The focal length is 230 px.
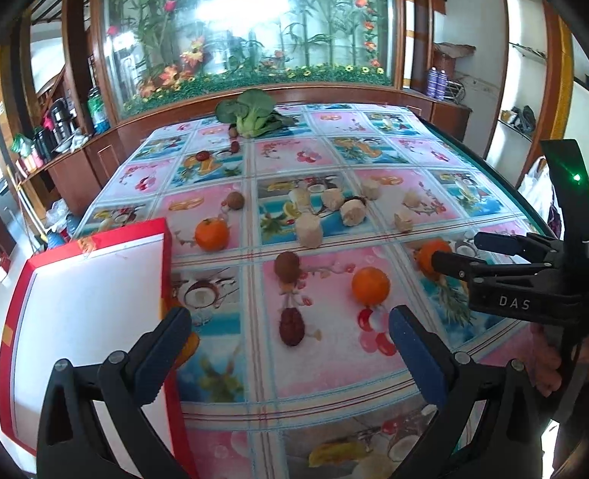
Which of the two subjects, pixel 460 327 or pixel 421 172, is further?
pixel 421 172

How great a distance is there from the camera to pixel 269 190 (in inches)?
11.94

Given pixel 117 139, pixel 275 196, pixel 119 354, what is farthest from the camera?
pixel 117 139

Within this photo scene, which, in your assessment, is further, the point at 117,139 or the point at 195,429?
the point at 117,139

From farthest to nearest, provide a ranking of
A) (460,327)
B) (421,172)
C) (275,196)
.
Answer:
(421,172) > (275,196) > (460,327)

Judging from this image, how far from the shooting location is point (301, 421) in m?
0.119

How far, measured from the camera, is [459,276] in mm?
138

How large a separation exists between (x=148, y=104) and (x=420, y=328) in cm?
150.4

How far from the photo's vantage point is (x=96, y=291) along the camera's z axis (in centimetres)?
17.9

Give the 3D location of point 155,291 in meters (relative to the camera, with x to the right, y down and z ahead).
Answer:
(-0.130, 0.048, 0.189)

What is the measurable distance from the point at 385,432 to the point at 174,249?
259mm

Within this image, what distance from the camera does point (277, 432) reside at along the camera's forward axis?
0.113 metres

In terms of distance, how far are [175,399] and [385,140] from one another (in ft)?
1.723

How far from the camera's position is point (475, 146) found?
3.862ft

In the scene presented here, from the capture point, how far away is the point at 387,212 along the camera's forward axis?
0.880ft

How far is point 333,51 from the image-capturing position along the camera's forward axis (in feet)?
3.424

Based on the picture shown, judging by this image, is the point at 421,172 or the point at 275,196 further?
the point at 421,172

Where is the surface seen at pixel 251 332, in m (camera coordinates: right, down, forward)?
(-0.033, 0.072, 0.169)

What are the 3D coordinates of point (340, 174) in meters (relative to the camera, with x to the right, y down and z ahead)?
(0.067, -0.095, 0.328)

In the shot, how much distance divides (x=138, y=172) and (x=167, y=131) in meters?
0.242

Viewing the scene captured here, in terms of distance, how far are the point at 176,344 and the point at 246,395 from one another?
7.9 cm

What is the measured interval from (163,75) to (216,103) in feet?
1.258

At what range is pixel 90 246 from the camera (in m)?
0.205
